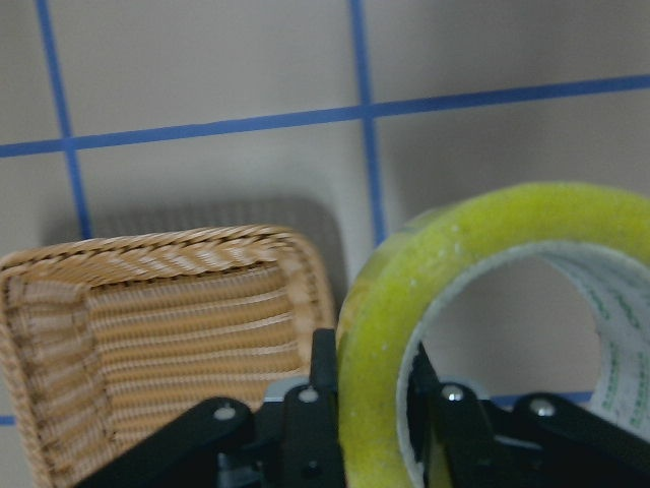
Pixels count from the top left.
Input: Is the surface at <452, 448> more distant from the camera than 20 centimetres?
A. Yes B. No
Output: B
Input: Which is closest to the camera between the surface at <634, 251> and the surface at <45, 154>?
A. the surface at <45, 154> B. the surface at <634, 251>
Output: B
Input: Estimate the camera's range to the surface at <516, 23>.
A. 158.3 centimetres B. 34.2 centimetres C. 73.6 centimetres
Output: B
Input: What is the distance between the surface at <516, 23> and the surface at <153, 196>, measured point to point?
A. 19.7 centimetres B. 30.5 centimetres
Output: B
Input: Estimate the distance from the camera to the surface at <153, 196>.
A. 61.8 centimetres B. 23.9 centimetres C. 38.4 centimetres
Output: C
